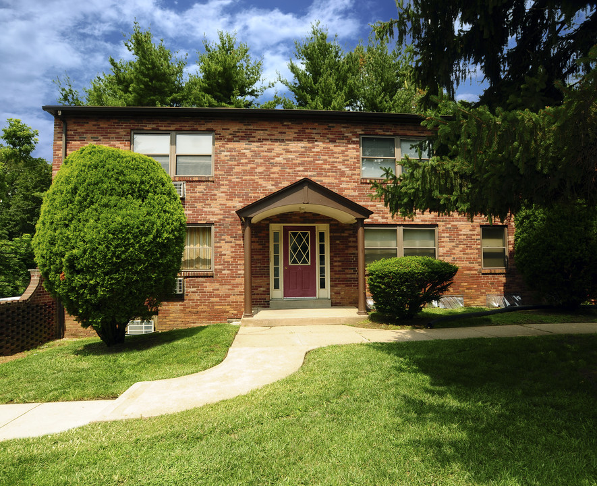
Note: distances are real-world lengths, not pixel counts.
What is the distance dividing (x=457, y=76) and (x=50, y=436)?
6639 millimetres

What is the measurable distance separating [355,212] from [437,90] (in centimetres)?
423

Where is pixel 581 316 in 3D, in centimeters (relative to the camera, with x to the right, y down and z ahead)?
(706, 183, 879)

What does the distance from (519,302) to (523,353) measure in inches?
256

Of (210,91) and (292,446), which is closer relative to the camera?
(292,446)

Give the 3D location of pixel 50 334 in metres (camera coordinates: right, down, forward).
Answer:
(-6.42, 2.37, 9.12)

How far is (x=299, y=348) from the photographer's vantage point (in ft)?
20.3

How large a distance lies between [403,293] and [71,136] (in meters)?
10.2

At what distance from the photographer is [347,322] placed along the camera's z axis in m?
8.77

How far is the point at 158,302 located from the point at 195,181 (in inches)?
171

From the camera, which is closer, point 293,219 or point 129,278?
point 129,278

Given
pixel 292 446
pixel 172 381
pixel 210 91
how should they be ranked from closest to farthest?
pixel 292 446, pixel 172 381, pixel 210 91

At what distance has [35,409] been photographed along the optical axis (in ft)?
13.4

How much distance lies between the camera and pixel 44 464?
272cm

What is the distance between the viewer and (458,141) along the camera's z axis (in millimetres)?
3555

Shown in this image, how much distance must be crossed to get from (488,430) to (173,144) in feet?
33.4

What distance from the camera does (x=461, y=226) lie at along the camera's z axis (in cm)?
1121

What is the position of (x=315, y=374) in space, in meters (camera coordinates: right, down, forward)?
(0.23, 1.77, 4.71)

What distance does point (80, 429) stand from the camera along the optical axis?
3.36 m

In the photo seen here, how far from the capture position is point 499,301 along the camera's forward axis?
11.0 meters

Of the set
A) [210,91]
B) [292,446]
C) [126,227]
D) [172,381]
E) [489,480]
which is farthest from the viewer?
[210,91]

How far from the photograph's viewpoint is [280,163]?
10602 millimetres

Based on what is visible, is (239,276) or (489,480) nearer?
(489,480)
